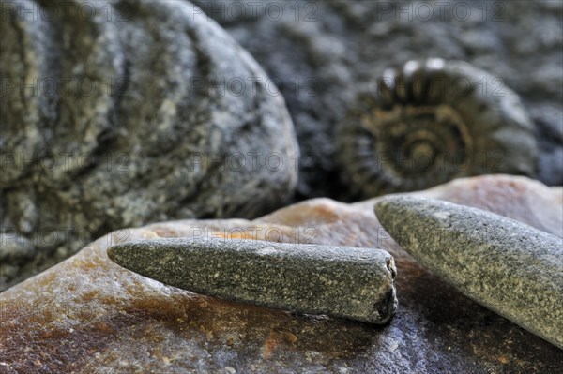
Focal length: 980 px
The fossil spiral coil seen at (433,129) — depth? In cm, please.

Roughly 22 cm.

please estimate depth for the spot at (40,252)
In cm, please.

17 cm or so.

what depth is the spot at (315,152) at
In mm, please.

Close to 224 mm.

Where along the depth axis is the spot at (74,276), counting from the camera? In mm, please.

Approximately 135 mm.

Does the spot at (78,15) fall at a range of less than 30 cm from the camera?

Yes

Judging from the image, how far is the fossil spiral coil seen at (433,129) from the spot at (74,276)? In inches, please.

My estimate is 4 in.

